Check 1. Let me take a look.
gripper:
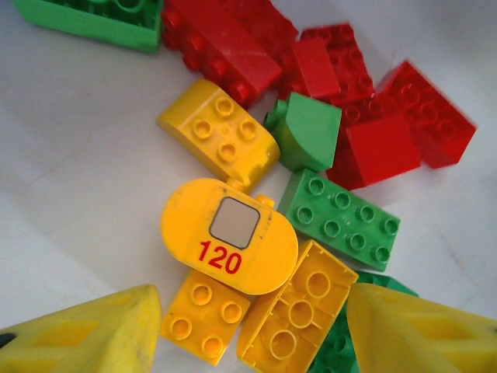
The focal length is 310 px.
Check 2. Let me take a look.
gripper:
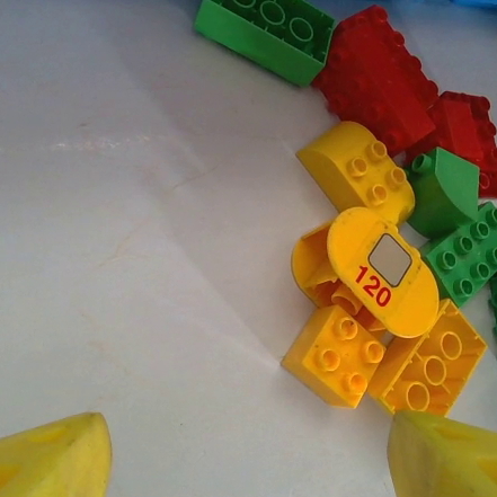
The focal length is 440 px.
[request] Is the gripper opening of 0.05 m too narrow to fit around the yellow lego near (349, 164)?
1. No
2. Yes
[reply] 1
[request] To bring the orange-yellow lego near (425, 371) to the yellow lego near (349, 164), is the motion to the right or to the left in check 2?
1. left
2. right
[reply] 1
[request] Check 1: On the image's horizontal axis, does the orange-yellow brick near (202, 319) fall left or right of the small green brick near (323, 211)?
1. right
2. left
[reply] 2
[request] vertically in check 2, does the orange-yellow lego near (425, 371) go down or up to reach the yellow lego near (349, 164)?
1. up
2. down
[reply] 1
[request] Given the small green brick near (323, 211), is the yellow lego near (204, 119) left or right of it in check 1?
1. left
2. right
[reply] 1
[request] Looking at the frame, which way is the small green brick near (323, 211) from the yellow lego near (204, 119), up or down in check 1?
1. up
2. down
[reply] 2
